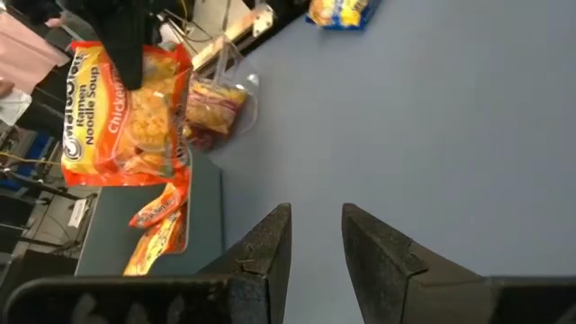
closest between the surface at (x=130, y=260) and the surface at (x=401, y=268): surface at (x=401, y=268)
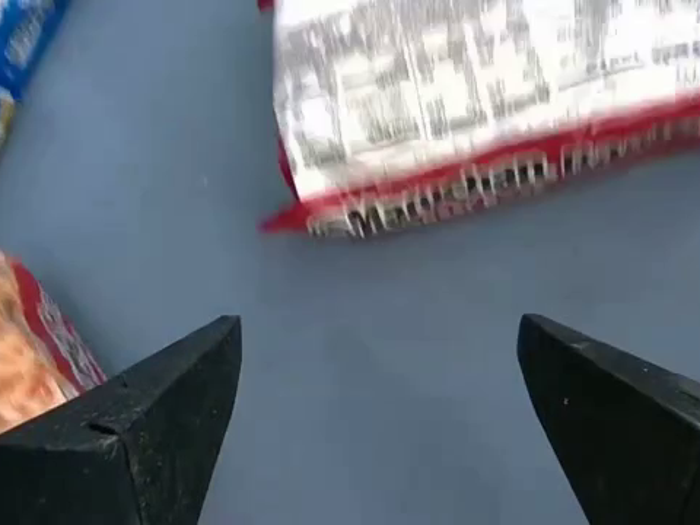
closest between the surface at (x=139, y=22) and the surface at (x=113, y=467): surface at (x=113, y=467)
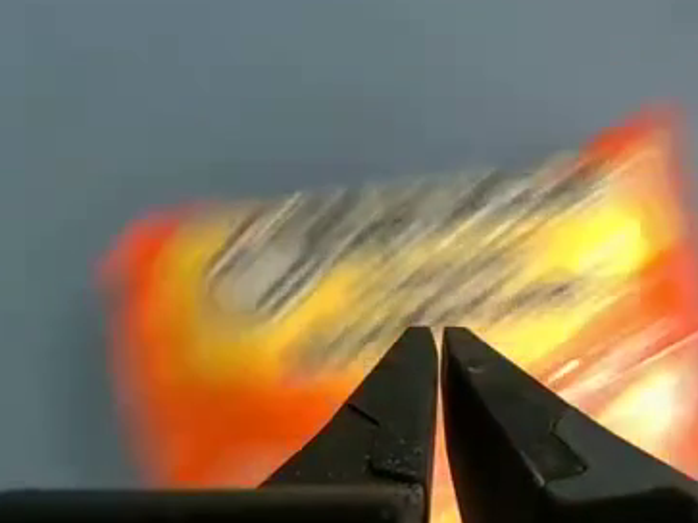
closest between the surface at (x=41, y=189) and the surface at (x=222, y=362): surface at (x=222, y=362)
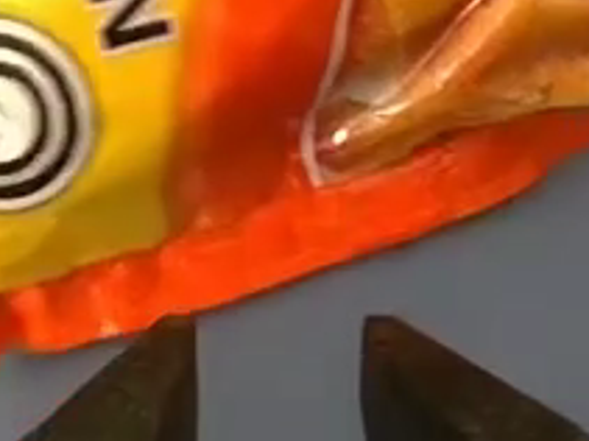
closest between the surface at (x=191, y=375) and the surface at (x=520, y=152): surface at (x=191, y=375)
